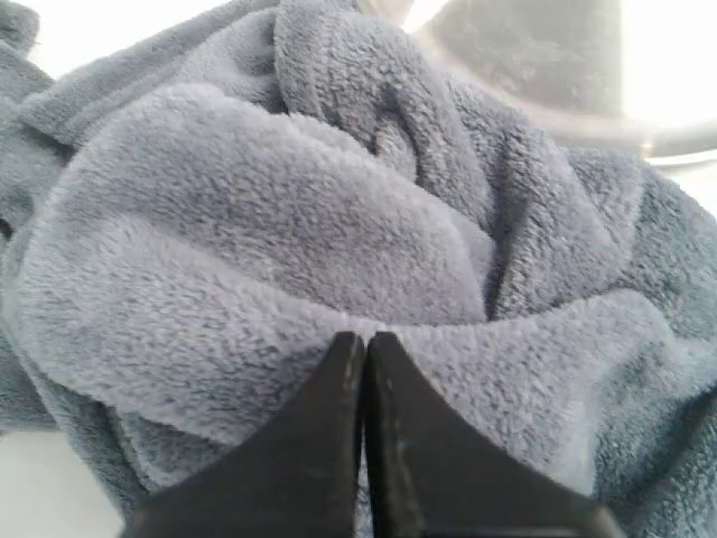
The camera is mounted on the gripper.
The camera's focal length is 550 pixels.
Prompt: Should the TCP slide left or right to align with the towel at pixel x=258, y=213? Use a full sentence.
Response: The lateral correction needed for the towel at pixel x=258, y=213 is to the left.

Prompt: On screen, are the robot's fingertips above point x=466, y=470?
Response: Yes.

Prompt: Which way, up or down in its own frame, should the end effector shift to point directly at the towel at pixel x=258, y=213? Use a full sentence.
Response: In the tool frame, pointing straight at the towel at pixel x=258, y=213 requires the gripper to move up.

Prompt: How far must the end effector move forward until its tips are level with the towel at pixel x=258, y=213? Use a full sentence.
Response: Projected onto the approach axis, the distance from the fingertips to the towel at pixel x=258, y=213 comes to 5 cm.

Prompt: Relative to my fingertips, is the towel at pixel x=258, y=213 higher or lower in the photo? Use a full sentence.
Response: The towel at pixel x=258, y=213 is higher in the photo.

